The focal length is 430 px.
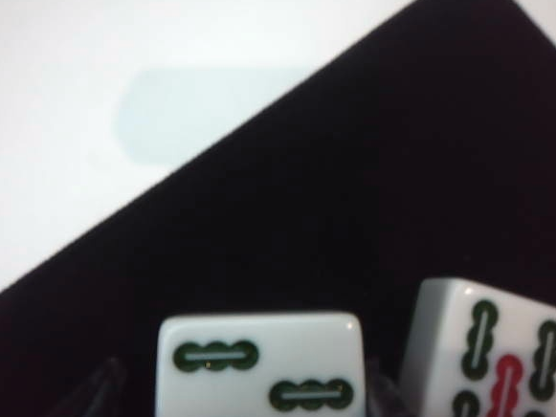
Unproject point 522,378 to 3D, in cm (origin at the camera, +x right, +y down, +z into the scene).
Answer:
(5.4, 3.8, 9.6)

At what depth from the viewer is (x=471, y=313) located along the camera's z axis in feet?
0.322

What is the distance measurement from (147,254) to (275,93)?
0.061 m

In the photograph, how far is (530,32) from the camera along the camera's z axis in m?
0.141

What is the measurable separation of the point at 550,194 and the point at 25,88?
0.520 feet

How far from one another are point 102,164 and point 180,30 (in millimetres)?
48

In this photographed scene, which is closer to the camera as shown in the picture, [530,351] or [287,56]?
[530,351]

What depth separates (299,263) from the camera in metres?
0.121

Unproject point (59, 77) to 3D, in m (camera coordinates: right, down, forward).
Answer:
(-0.065, -0.039, 0.130)

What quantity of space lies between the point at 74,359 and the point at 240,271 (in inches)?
1.87

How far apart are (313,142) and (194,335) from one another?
6.5 centimetres

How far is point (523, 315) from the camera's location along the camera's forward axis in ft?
0.324

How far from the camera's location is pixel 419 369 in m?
0.099

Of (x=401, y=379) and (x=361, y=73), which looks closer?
(x=401, y=379)

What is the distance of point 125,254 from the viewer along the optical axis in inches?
4.65

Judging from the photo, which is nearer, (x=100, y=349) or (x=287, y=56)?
(x=100, y=349)

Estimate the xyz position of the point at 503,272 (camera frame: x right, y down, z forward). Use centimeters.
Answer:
(6.4, 1.8, 12.4)

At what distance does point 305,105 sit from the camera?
5.14 inches

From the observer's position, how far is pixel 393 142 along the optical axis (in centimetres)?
13.0

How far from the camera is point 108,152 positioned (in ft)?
0.414

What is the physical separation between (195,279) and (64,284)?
1.34 inches
